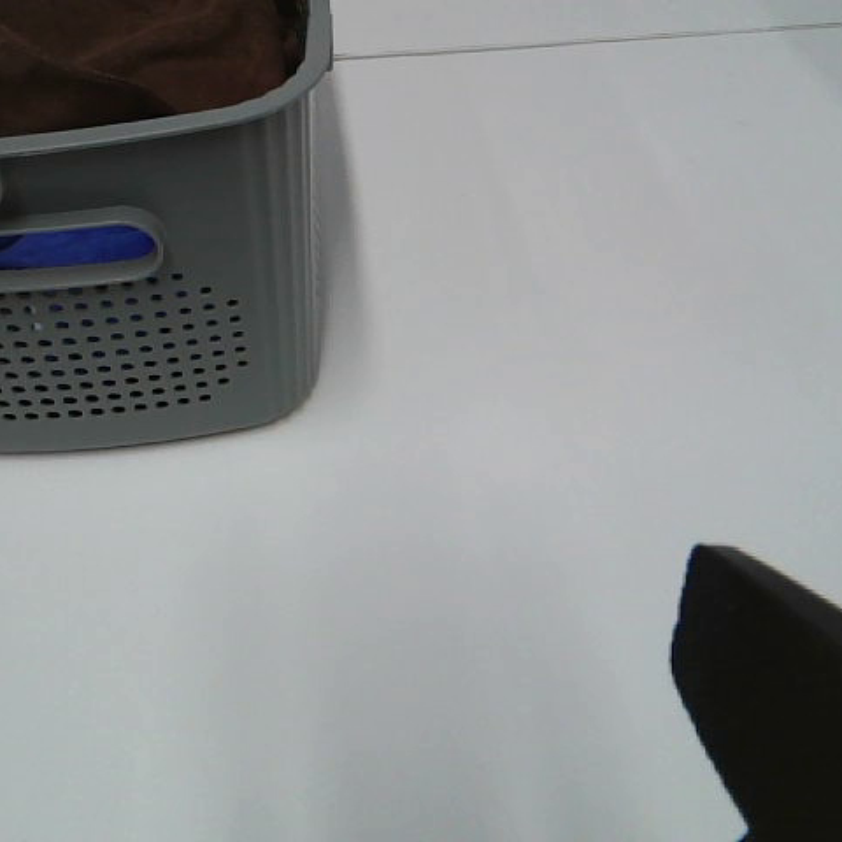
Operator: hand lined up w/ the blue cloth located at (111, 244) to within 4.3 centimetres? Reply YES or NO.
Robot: NO
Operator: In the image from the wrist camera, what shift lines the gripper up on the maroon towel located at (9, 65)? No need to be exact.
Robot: left: 16 centimetres, then up: 7 centimetres
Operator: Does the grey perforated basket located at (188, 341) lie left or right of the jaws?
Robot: left
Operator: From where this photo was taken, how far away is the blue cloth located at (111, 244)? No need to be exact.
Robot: 34 centimetres
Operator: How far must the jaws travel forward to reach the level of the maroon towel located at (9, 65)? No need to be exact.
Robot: 38 centimetres
